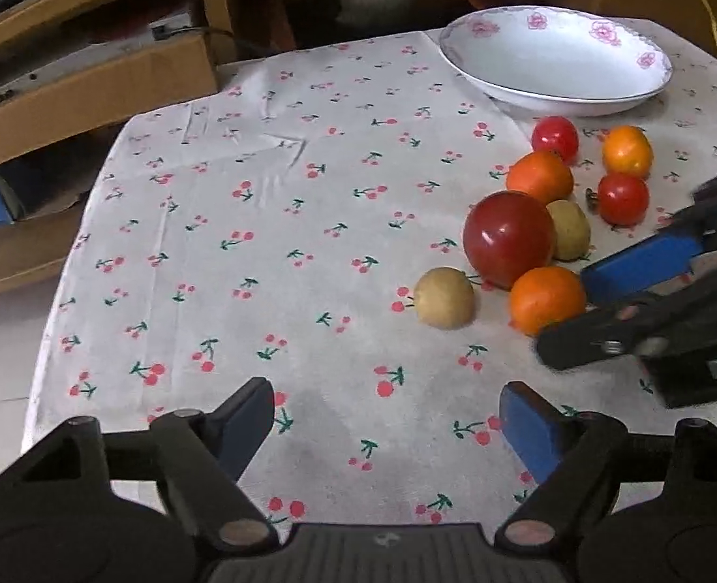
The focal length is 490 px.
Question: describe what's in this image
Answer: A wrist-camera view of a table with a patterned cloth, a cluster of red, orange and tan round fruit or vegetables, a white bowl behind them, and black gripper jaws at the bottom and right.

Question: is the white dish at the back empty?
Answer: Yes, it looks empty.

Question: When you look at this picture and think about how far things are from the camera, which would you say is nearer, the white flowered bowl @ [555, 67] or the cherry-print tablecloth @ [265, 227]?
Answer: The cherry-print tablecloth.

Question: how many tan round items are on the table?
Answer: There are two tan round items.

